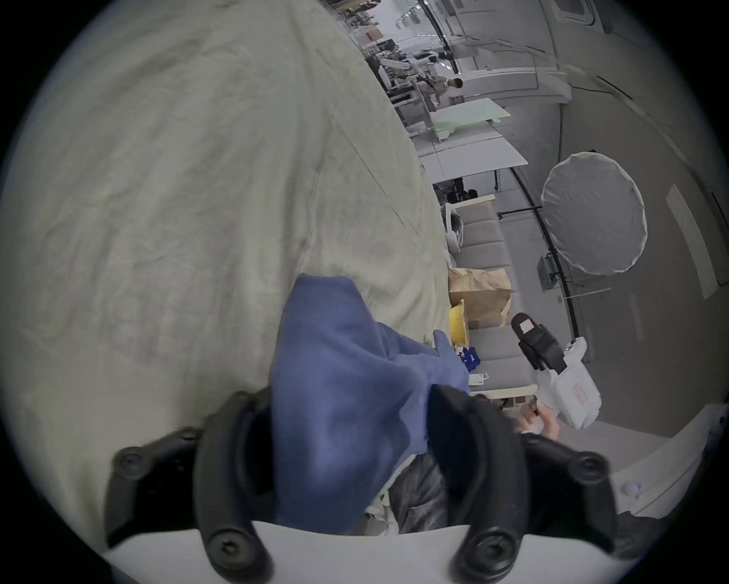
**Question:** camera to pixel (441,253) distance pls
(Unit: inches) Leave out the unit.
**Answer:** 30.7

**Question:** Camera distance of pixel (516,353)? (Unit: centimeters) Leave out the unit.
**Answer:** 83.8

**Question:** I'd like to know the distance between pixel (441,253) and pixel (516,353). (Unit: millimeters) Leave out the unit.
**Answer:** 618

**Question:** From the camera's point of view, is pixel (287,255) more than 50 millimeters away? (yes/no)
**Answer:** yes

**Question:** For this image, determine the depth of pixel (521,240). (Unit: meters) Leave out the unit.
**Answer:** 6.293

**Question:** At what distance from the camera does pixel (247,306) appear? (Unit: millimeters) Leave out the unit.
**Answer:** 92

